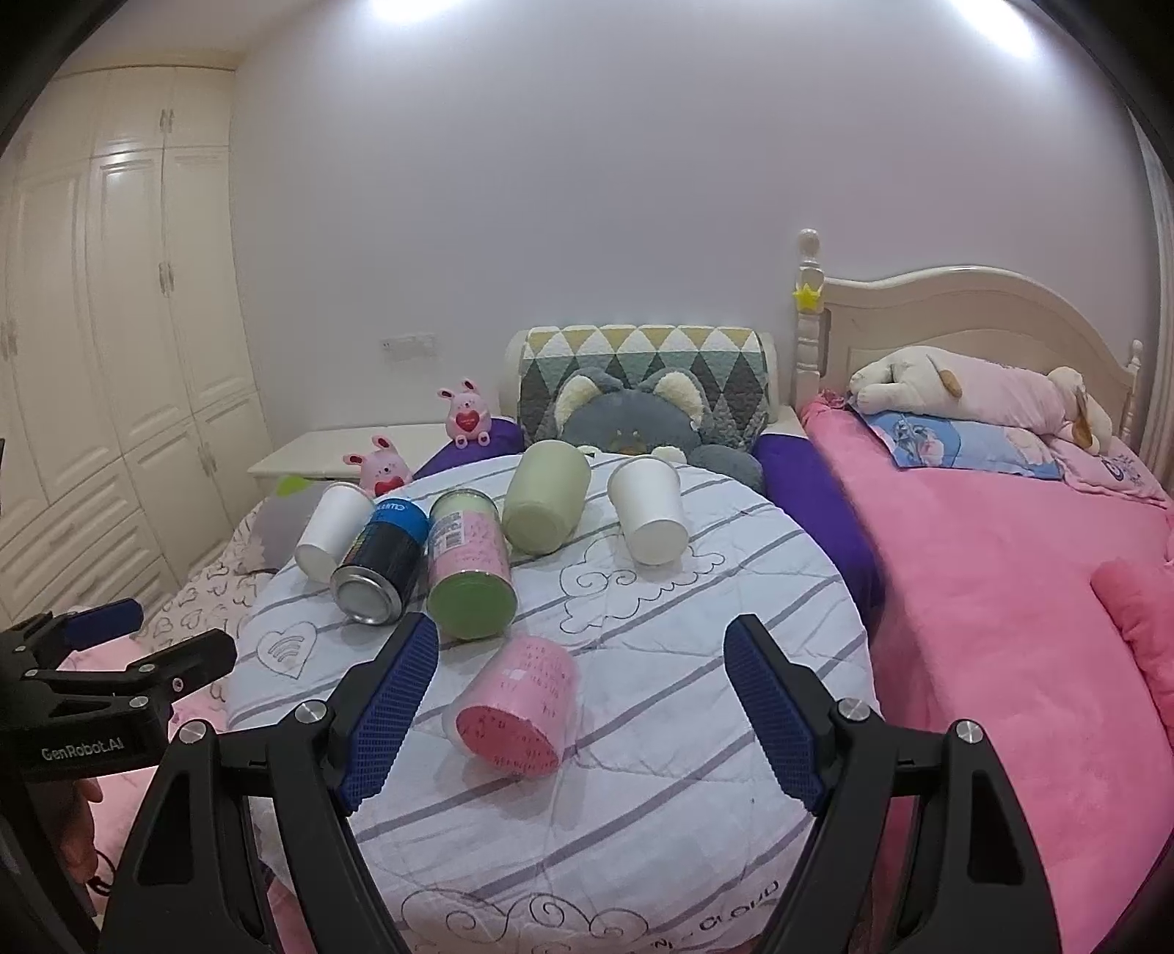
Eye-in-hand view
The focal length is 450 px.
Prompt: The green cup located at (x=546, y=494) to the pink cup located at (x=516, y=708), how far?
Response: 0.230 metres

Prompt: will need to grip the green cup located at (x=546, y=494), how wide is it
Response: 0.074 metres

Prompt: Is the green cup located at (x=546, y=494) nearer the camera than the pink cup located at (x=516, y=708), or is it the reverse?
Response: the pink cup

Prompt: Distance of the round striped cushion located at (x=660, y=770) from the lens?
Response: 0.217 metres

